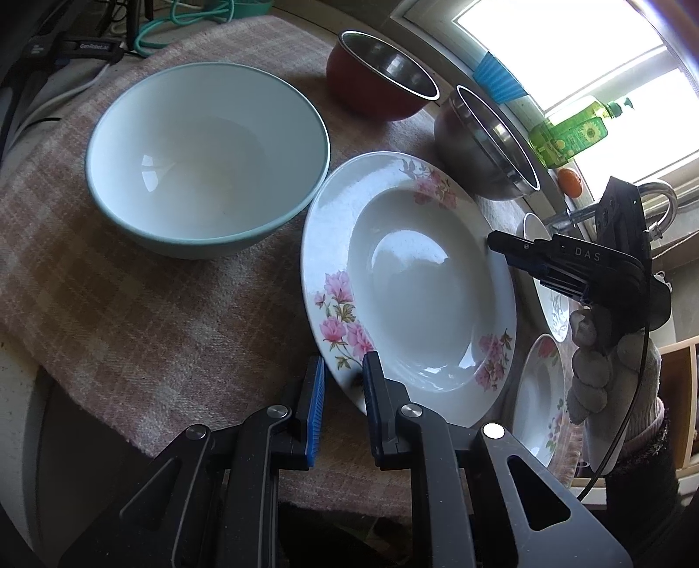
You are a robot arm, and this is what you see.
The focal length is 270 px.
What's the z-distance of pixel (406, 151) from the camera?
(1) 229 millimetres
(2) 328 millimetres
(1)
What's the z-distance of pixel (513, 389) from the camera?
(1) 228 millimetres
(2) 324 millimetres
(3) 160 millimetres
(1)
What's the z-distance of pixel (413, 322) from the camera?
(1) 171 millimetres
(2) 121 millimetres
(1)
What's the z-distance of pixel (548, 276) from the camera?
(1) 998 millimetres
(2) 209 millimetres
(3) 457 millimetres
(2)
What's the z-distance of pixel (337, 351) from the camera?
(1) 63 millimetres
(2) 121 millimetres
(2)
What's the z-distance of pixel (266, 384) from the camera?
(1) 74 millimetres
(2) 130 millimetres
(2)
